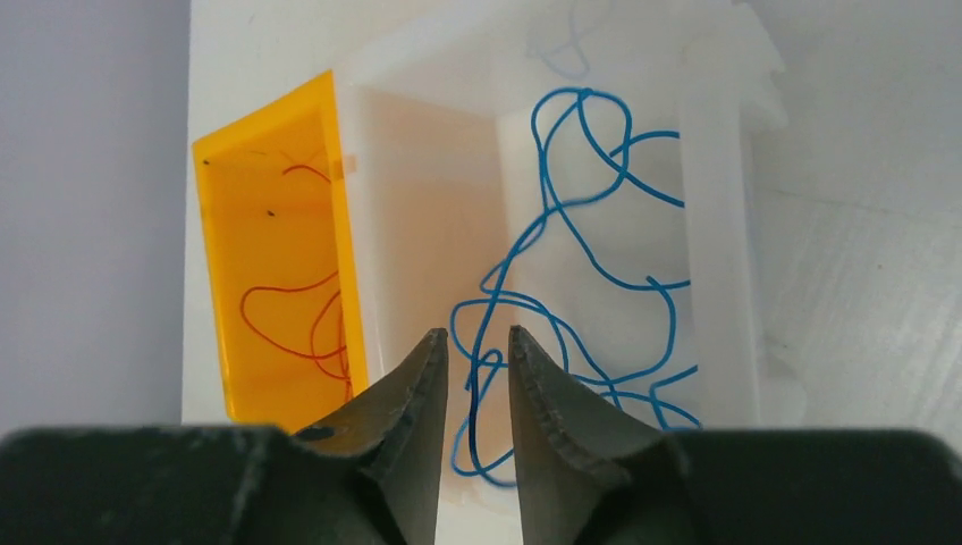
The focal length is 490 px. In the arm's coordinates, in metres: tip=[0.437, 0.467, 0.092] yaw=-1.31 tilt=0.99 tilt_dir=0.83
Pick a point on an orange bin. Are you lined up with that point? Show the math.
Orange bin: pixel (269, 159)
Where the gripper would land if lowered straight down: (582, 307)
Gap right in the image: about -0.139 m
Gap up in the image: about 0.066 m
Image right, in the arm's axes = (cos(yaw), sin(yaw)) = (cos(-1.31), sin(-1.31)) = (0.258, -0.966)
Image up, in the arm's axes = (-sin(yaw), cos(yaw)) = (0.966, 0.258)
Move = gap right * image right + gap up * image up = -0.139 * (0.258, -0.966) + 0.066 * (0.966, 0.258) = (0.028, 0.151) m
Goal = tip + move = (0.437, 0.467) + (0.028, 0.151) = (0.465, 0.618) m
Distance to move = sqrt(0.028^2 + 0.151^2) = 0.154 m
Lined up (within 0.02 m)? 0.154 >= 0.02, so no
